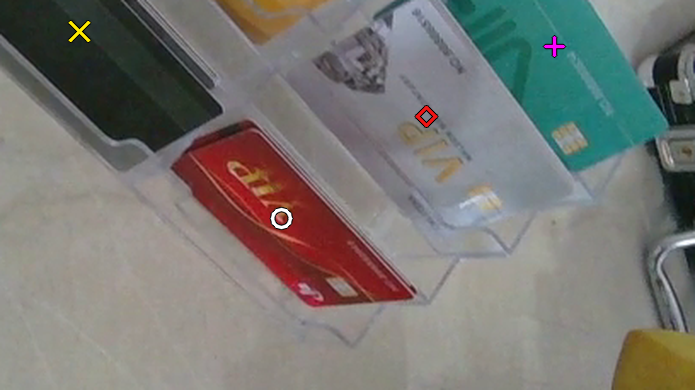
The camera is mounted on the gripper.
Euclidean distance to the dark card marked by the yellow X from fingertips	0.13 m.
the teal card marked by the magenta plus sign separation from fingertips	0.15 m.
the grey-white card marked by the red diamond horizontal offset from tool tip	0.05 m right.
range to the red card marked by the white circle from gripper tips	0.14 m.
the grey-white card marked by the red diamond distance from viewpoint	0.21 m.
